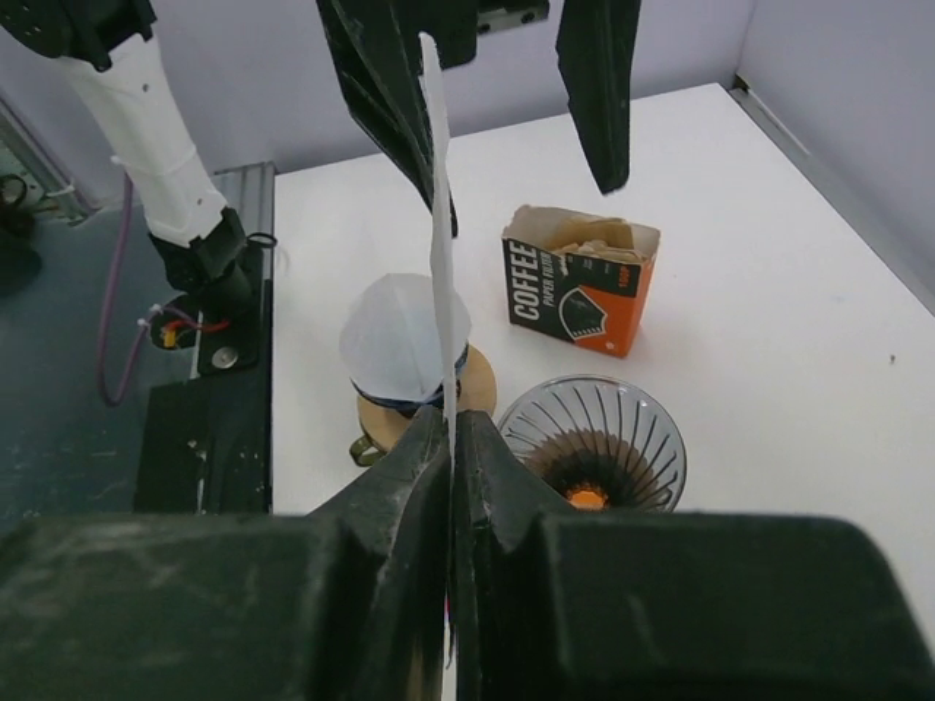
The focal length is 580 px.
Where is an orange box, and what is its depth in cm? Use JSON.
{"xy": [579, 269], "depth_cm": 53.0}
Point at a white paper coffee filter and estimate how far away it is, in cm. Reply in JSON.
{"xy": [390, 349], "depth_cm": 41.3}
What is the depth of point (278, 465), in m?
0.57
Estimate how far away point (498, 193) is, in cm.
78.0
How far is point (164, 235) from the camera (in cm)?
55.8
